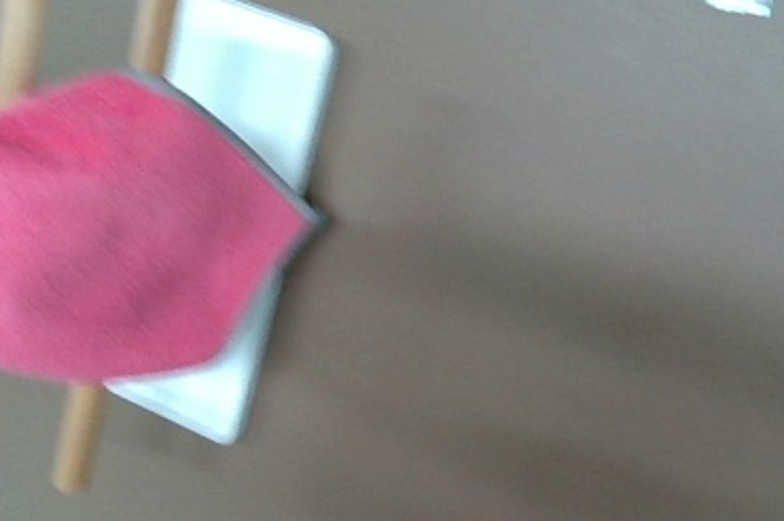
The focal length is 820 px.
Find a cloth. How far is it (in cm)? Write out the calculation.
Position in the image: (107, 225)
Endpoints: (113, 72), (130, 374)
Size in the image = √((130 − 113)² + (374 − 72)²) = 302 px
Real size ≈ 13.1 cm
Distance from the camera = focal length × real size / size in the image = 820 × 13.1 / 302 = 35.6 cm
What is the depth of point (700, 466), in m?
0.407
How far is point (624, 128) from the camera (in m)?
0.383
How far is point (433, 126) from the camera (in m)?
0.409
